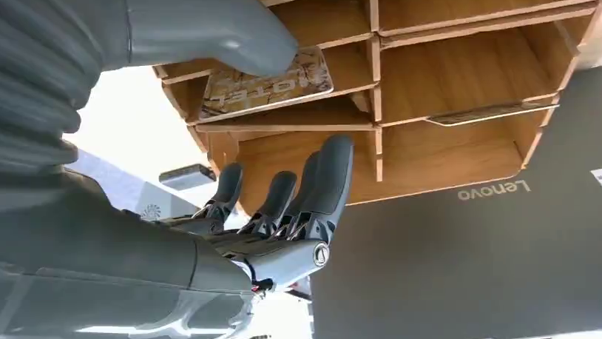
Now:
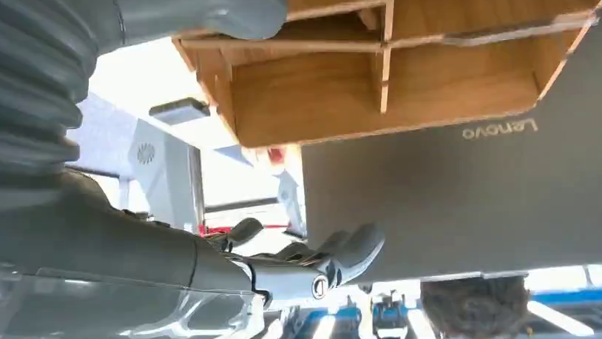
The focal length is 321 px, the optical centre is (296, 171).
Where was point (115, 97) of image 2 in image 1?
[128, 165]
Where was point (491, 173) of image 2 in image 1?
[490, 234]
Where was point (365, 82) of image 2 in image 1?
[362, 155]
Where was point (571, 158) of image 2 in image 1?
[566, 217]
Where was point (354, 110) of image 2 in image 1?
[353, 180]
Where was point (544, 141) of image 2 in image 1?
[538, 202]
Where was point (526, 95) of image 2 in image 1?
[511, 161]
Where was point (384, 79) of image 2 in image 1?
[378, 153]
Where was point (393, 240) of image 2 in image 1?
[399, 306]
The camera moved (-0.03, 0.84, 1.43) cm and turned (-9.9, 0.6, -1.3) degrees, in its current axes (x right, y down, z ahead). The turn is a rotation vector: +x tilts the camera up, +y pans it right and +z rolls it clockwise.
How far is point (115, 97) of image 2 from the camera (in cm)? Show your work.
In image 1: (128, 165)
Lens distortion: small
Without the rotation = (128, 165) rotated by (9.9, -0.6, 1.3) degrees = (121, 105)
Shift in y = 105 - 97 = 8 px, too small to triangulate
Depth by eye ≈ 41.9 cm
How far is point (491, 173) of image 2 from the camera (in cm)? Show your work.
In image 1: (490, 234)
Lens distortion: small
Without the rotation = (490, 234) rotated by (9.9, -0.6, 1.3) degrees = (481, 182)
Shift in x = 481 - 491 = -10 px
Pixels from centre = 481 - 296 = 185 px
Depth = (focal length · move right - pixels from centre · move ahead) / shift = (321 · (-0.03) - 185 · 1.43) / (-10) = (-9.63 - 264.55) / (-10) = -274.18 / (-10) = 27.4 cm
